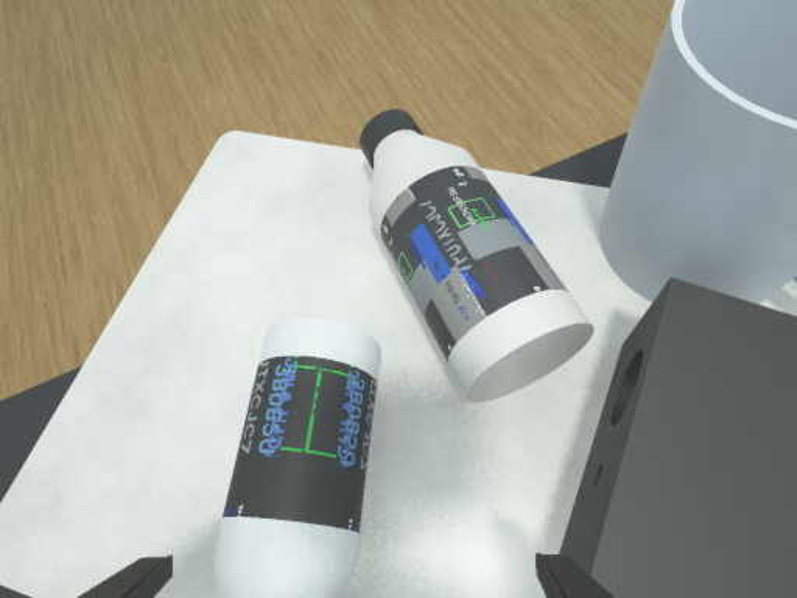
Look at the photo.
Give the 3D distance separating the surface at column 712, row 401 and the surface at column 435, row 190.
about 11.9 cm
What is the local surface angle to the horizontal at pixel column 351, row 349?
about 42 degrees
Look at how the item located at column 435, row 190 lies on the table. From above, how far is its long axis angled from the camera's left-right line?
about 66 degrees
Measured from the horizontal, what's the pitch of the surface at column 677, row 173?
about 88 degrees
